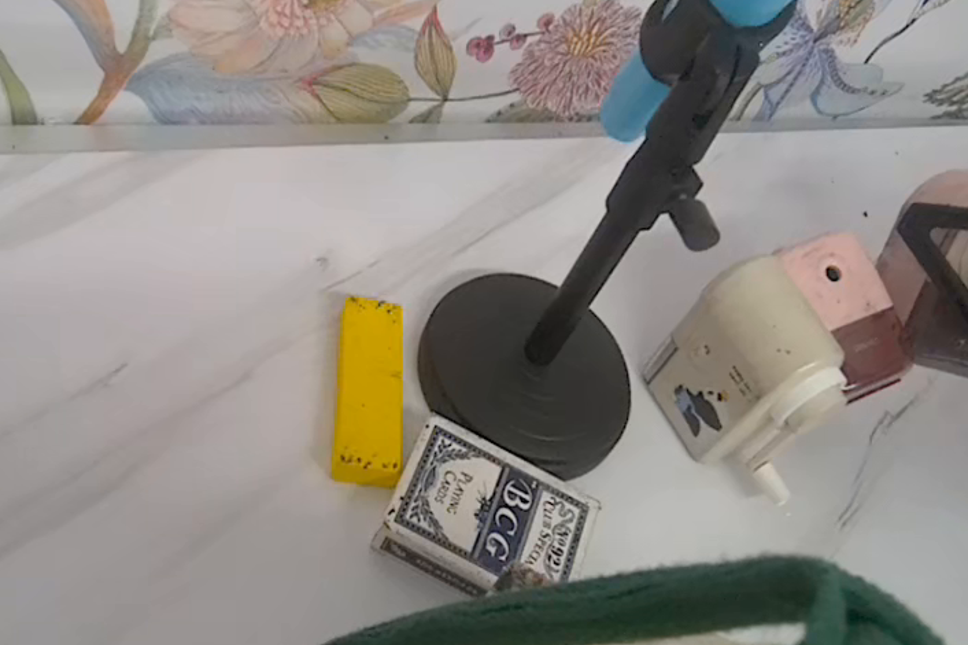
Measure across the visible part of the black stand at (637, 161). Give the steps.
Physical span ~ 18.9 cm
Opposite edges: (491, 440), (717, 11)
Span in pixels = sqrt((717 - 491)**2 + (440 - 11)**2) = 485 px
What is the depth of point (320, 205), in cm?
48.9
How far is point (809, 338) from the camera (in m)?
0.42
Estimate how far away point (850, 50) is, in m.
0.64
